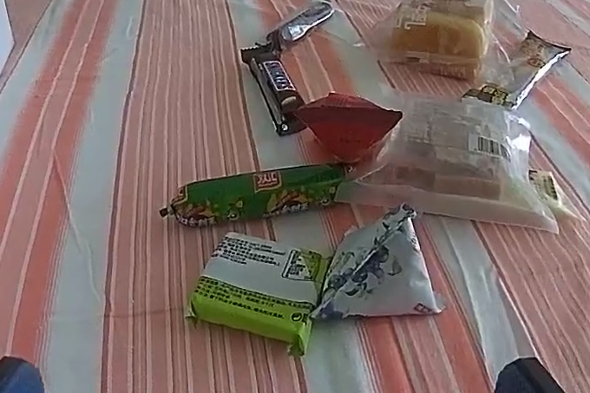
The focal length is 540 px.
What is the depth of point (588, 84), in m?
0.40
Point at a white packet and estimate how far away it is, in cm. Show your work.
Location: (376, 275)
Opposite edges: (373, 223), (379, 316)
Apparent size = √((379 − 373)² + (316 − 223)²) = 93 px
Actual size ≈ 4.0 cm
Depth = focal length × actual size ÷ apparent size = 540 × 4.0 ÷ 93 = 23.2 cm
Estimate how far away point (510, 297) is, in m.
0.24
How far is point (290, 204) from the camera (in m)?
0.27
